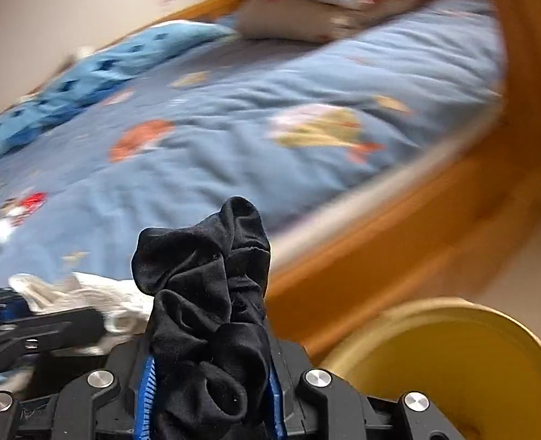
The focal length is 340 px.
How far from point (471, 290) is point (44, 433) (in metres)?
0.645

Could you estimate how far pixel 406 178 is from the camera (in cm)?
35.3

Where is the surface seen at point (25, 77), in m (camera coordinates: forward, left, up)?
(1.087, 1.040, 0.655)

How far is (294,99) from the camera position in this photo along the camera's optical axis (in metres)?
0.475

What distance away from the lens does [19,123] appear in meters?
1.027

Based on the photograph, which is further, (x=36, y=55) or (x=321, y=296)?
(x=36, y=55)

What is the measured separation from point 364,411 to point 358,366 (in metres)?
0.284

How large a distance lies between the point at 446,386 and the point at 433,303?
16.9cm

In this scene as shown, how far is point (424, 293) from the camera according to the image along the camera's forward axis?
1.384 feet

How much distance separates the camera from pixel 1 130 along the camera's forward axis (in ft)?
3.277

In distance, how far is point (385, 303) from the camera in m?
0.384

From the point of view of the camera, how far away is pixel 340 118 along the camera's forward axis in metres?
0.393

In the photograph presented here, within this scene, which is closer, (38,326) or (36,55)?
(38,326)

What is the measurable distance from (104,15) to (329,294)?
147.8 cm

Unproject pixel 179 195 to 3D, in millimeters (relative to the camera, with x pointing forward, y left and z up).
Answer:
(371, 103, 28)

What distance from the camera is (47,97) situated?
1052mm

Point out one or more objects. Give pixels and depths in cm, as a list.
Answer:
- bunched black cloth [210, 319]: 9.2 cm
- blue bedspread [259, 106]: 49.6 cm
- yellow bin [477, 357]: 31.7 cm

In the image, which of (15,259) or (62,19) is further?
(62,19)
